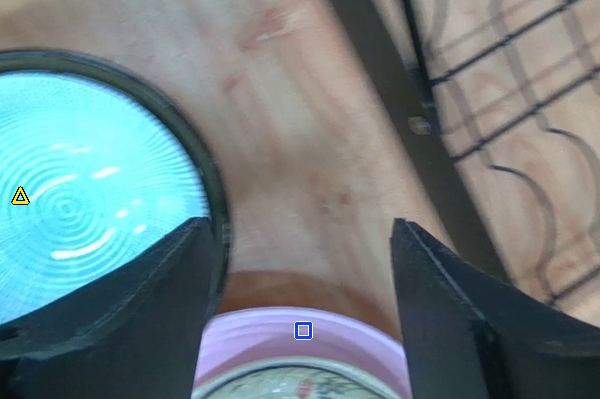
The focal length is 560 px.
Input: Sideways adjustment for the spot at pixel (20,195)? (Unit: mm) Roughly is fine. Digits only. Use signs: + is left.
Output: 104
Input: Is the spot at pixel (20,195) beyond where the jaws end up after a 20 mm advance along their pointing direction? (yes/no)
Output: Yes
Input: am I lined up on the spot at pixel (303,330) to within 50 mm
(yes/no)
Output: No
